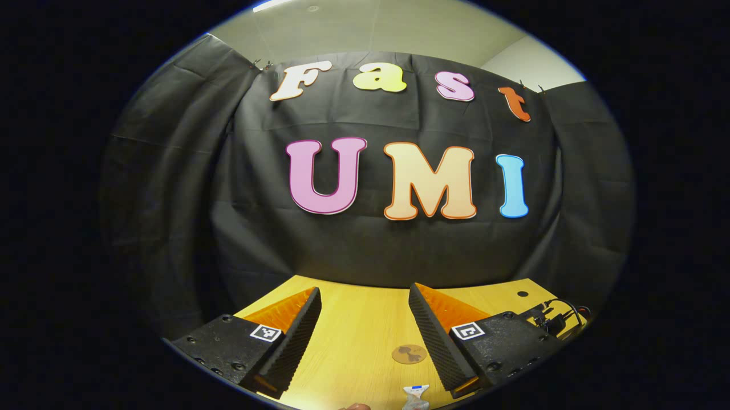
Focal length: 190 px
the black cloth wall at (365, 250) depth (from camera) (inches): 25.1
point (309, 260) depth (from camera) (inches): 26.2
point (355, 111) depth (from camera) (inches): 23.7
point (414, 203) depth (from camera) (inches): 23.6
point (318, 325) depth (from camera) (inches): 15.4
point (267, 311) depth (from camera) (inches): 3.5
